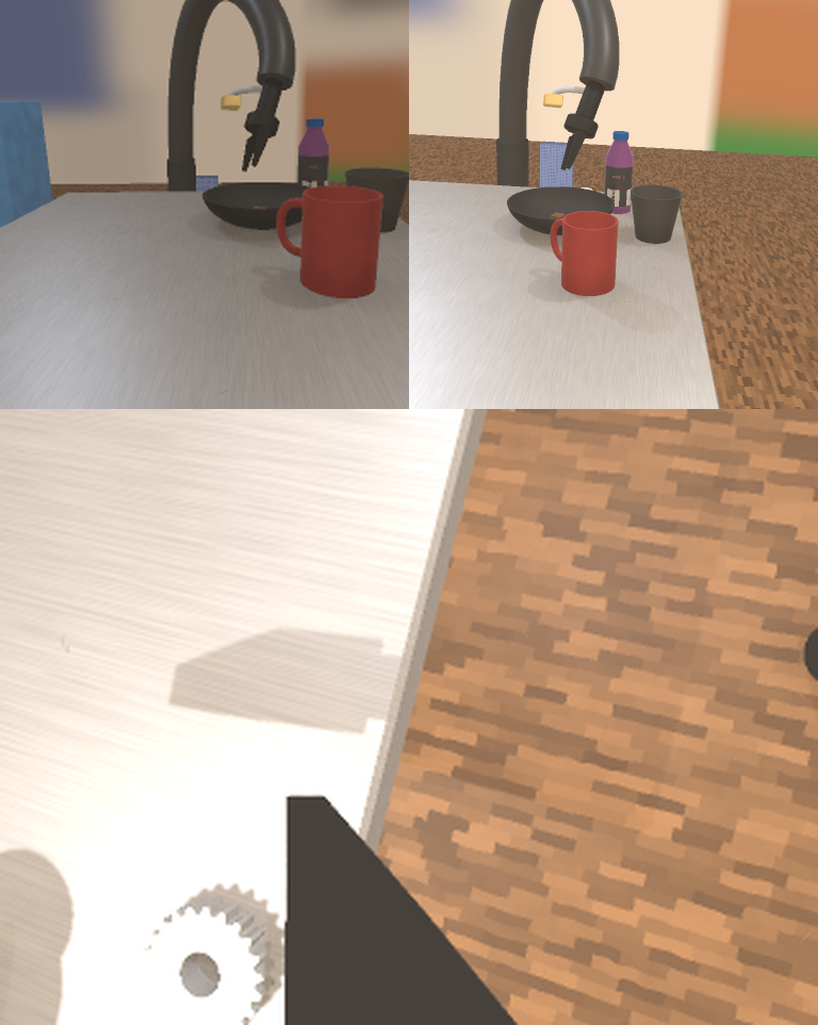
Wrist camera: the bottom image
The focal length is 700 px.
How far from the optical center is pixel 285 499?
177 millimetres

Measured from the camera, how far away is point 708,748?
96.2 cm

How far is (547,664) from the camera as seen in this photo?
983 millimetres

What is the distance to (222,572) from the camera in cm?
17.9

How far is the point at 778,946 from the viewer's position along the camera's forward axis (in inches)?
37.70

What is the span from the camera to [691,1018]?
3.184ft

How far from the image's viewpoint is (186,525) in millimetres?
180

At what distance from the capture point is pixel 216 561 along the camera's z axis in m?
0.179

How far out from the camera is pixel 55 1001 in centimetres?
18.6
